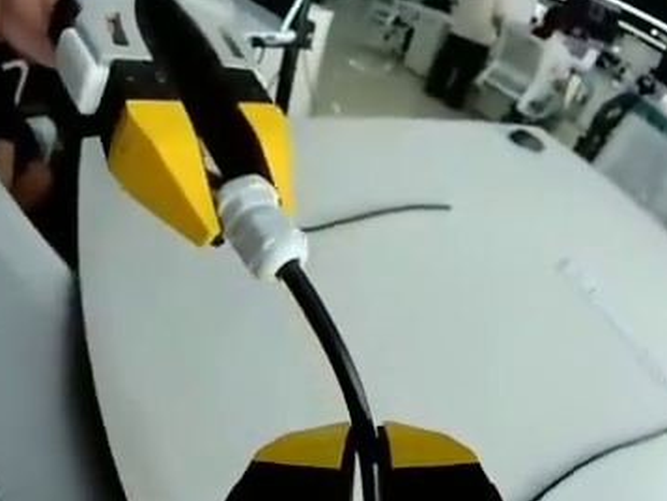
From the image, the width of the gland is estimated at 2 centimeters.
